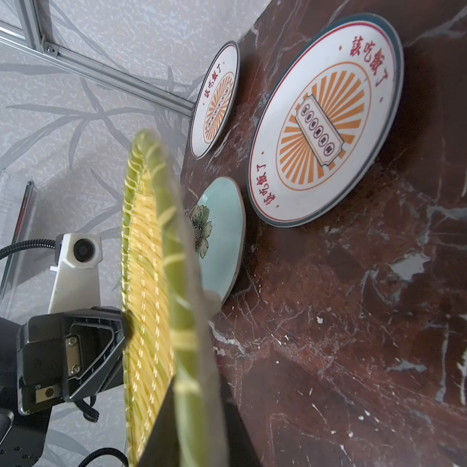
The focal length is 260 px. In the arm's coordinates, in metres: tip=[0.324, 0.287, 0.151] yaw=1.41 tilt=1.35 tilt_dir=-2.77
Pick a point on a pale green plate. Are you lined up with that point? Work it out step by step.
Pale green plate: pixel (220, 234)
Going straight down, the gripper lands at: (434, 394)
Error right in the picture ≈ -0.201 m
Error up in the picture ≈ 0.201 m
Picture right, in the arm's axes = (cos(yaw), sin(yaw)) = (cos(1.41), sin(1.41)) = (0.160, 0.987)
Picture up, in the arm's axes = (-sin(yaw), cos(yaw)) = (-0.987, 0.160)
Move = error right * picture right + error up * picture up = -0.201 * (0.160, 0.987) + 0.201 * (-0.987, 0.160) = (-0.231, -0.166) m
New position = tip + move = (0.324, 0.287) + (-0.231, -0.166) = (0.093, 0.121) m
Distance to move = sqrt((-0.231)^2 + (-0.166)^2) = 0.284 m
Lined up (within 0.02 m)? 0.284 >= 0.02, so no
